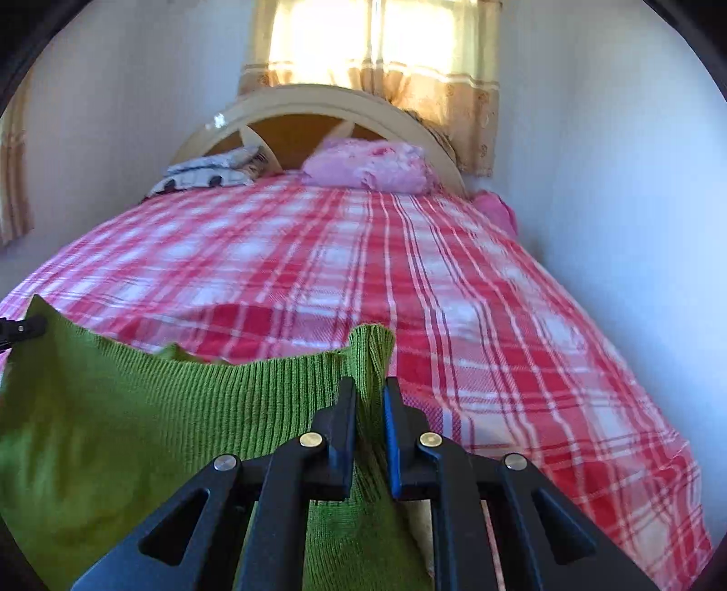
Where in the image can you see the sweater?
(136, 431)

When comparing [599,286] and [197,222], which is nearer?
[197,222]

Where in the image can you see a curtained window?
(373, 41)

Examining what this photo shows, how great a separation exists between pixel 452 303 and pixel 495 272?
7.18 inches

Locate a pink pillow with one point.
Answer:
[368,165]

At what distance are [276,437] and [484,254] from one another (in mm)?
546

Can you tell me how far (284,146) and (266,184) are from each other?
429mm

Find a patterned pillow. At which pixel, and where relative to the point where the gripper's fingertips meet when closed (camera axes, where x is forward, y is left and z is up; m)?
[209,175], offset (0.958, 0.769, 0.709)

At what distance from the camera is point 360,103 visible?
1.16 metres

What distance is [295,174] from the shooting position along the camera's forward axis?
1310 mm

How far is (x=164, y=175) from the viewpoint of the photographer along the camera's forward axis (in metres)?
1.09

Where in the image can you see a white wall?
(613, 181)

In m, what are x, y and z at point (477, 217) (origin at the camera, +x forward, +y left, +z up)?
(0.920, -0.403, 0.345)

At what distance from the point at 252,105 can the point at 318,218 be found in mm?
1180

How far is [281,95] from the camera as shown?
1128mm

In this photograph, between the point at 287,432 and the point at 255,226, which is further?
the point at 255,226

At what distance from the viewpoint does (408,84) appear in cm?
113.9

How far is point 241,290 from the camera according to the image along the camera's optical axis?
14.15 inches

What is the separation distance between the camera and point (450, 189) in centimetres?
138.6

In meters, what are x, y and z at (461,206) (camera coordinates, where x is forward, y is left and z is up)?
(1.030, -0.385, 0.430)

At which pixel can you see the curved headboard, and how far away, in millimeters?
(317, 105), 1169 millimeters

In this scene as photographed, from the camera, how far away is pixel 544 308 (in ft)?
1.26

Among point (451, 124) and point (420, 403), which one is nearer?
point (420, 403)
